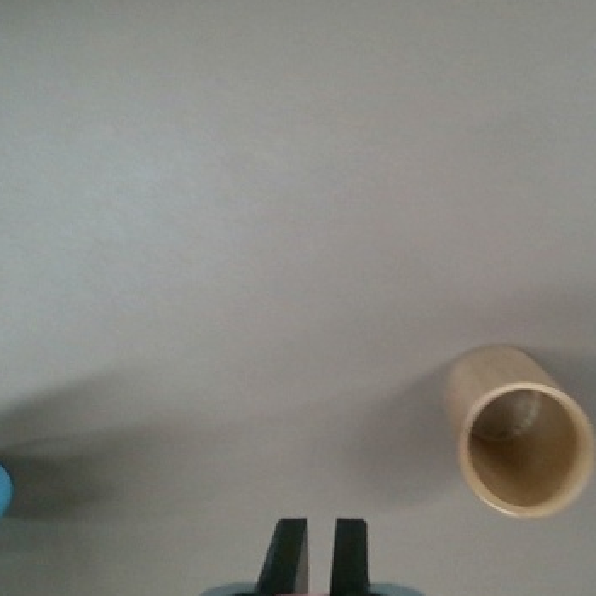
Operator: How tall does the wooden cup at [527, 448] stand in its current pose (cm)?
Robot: roughly 13 cm
